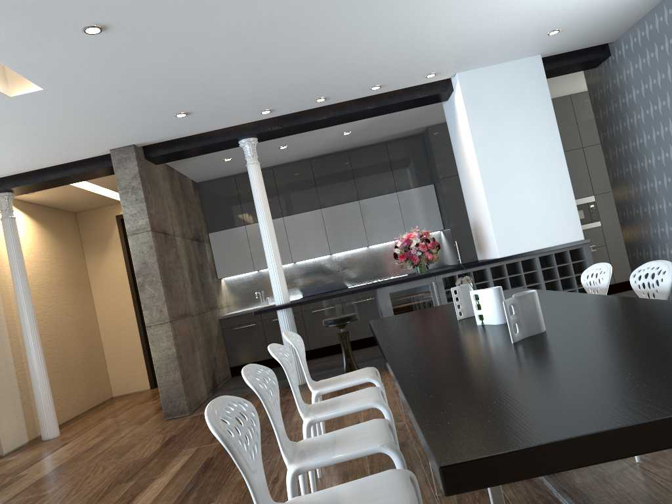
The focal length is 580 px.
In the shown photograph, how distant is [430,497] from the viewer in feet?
9.07

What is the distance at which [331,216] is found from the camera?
353 inches

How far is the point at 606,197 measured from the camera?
8.49m

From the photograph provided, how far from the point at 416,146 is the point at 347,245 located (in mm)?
1867

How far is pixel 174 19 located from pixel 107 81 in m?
1.05

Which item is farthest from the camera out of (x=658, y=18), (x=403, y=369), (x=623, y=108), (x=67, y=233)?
(x=67, y=233)

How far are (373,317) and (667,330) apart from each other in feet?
22.0

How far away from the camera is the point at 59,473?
4.89 meters

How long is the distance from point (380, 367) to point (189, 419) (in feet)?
7.04

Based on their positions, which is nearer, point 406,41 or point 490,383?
point 490,383

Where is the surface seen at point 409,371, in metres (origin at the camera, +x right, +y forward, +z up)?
(0.26, 2.10, -0.43)

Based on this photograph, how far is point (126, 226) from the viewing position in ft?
20.7

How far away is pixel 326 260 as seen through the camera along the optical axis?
9318mm

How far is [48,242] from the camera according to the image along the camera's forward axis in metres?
8.23

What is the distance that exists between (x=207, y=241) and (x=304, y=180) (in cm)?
176

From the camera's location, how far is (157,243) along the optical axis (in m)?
6.40

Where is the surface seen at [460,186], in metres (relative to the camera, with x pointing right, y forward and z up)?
(1.83, 8.54, 0.97)

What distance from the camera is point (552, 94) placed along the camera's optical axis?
8353 mm

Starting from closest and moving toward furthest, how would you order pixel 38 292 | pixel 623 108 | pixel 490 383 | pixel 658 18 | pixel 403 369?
1. pixel 490 383
2. pixel 403 369
3. pixel 658 18
4. pixel 623 108
5. pixel 38 292

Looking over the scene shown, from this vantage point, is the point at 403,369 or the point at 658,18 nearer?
the point at 403,369

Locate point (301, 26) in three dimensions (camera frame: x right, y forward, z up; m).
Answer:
(-0.26, 4.34, 1.68)

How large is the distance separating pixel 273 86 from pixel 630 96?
3.92 meters

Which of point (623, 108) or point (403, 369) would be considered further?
point (623, 108)
